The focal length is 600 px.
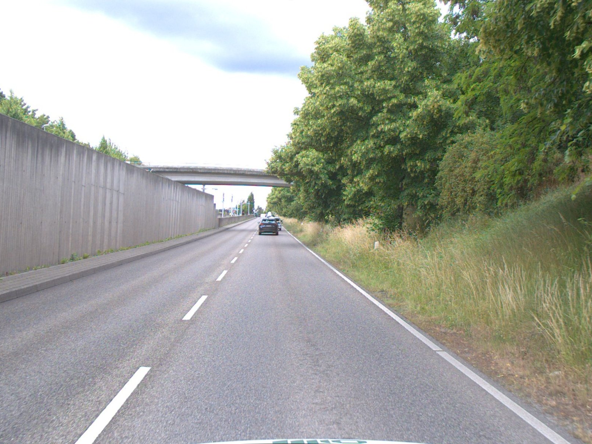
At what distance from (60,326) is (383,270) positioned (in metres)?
9.83

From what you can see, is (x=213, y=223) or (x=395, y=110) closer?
(x=395, y=110)

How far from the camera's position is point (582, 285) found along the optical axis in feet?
25.2

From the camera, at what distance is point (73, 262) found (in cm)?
1713

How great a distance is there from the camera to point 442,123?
18620 mm

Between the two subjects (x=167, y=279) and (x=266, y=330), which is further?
(x=167, y=279)

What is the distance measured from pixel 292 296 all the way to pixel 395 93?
9569 millimetres

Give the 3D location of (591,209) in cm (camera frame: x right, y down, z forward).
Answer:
(540, -21, 1098)

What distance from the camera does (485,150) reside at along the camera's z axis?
1627 cm

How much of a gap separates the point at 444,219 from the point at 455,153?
303cm

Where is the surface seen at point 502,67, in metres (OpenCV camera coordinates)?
(3.61, -2.59, 10.49)

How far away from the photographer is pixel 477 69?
1095 centimetres

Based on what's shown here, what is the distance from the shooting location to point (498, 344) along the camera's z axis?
752 centimetres

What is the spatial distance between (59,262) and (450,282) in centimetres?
1047

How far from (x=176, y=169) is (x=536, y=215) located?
5475 cm

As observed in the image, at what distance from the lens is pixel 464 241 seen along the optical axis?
50.8ft

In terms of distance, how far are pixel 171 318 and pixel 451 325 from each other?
14.2 ft

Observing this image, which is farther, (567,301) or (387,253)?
(387,253)

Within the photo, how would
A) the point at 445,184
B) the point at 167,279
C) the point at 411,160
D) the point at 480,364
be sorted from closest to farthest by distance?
the point at 480,364 → the point at 167,279 → the point at 445,184 → the point at 411,160

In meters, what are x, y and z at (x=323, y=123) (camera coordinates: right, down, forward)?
(0.96, -3.26, 20.73)

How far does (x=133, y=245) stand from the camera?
25.2m

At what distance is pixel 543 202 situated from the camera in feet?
42.4

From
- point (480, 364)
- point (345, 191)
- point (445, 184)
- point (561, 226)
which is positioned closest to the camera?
point (480, 364)
